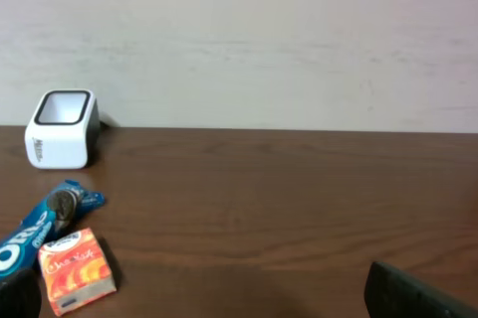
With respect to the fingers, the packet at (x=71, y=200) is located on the left.
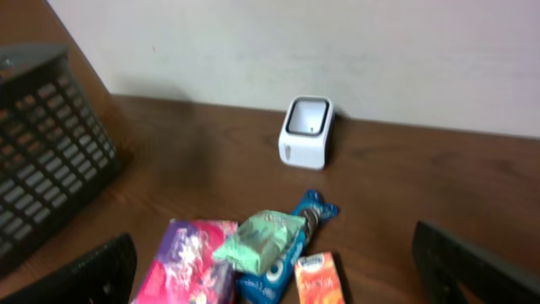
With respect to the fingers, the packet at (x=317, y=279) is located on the right.
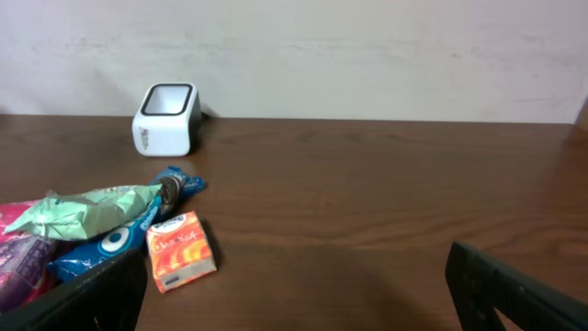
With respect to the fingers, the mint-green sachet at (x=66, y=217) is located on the left.
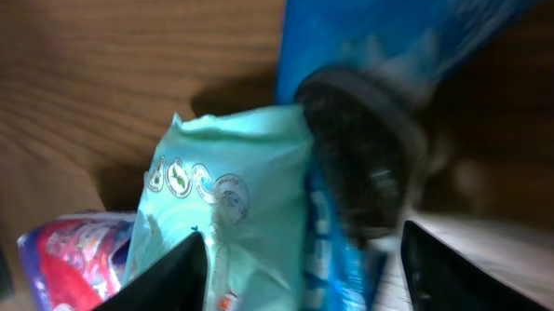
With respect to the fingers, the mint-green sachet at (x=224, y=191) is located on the left.
